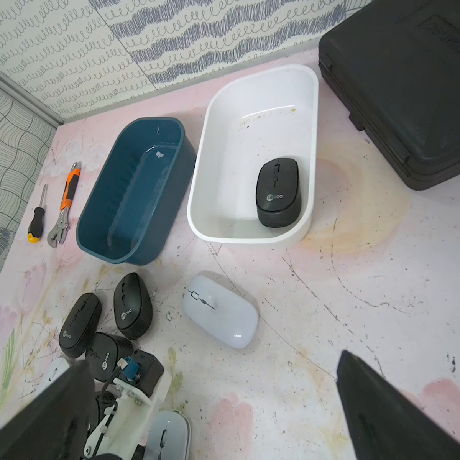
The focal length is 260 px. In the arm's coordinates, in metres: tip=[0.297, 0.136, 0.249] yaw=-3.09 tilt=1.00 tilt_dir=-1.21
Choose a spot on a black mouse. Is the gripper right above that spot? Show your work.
Black mouse: at (277, 190)
Where the gripper would land: (305, 367)
Offset right in the picture: about -0.002 m
Offset up in the picture: about 0.193 m
Picture right, in the arm's axes = (cos(yaw), sin(yaw)) = (cos(-3.09), sin(-3.09)) = (-0.999, -0.052)
Picture up, in the arm's axes = (-sin(yaw), cos(yaw)) = (0.052, -0.999)
Move = offset right * picture right + offset up * picture up = -0.002 * (-0.999, -0.052) + 0.193 * (0.052, -0.999) = (0.012, -0.193) m
New position = tip + move = (0.297, 0.136) + (0.012, -0.193) = (0.309, -0.057) m
Distance to move = sqrt(0.012^2 + (-0.193)^2) = 0.193 m
Lined up (within 0.02 m)? 0.193 >= 0.02, so no
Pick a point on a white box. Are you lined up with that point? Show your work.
White box: at (247, 100)
Where the gripper would land: (305, 367)
Offset right in the picture: about -0.030 m
Offset up in the picture: about 0.355 m
Picture right, in the arm's axes = (cos(yaw), sin(yaw)) = (cos(-3.09), sin(-3.09)) = (-0.999, -0.052)
Picture up, in the arm's axes = (-sin(yaw), cos(yaw)) = (0.052, -0.999)
Move = offset right * picture right + offset up * picture up = -0.030 * (-0.999, -0.052) + 0.355 * (0.052, -0.999) = (0.048, -0.353) m
New position = tip + move = (0.297, 0.136) + (0.048, -0.353) = (0.345, -0.217) m
Distance to move = sqrt(0.048^2 + (-0.353)^2) = 0.356 m
Lined up (within 0.02 m)? 0.356 >= 0.02, so no
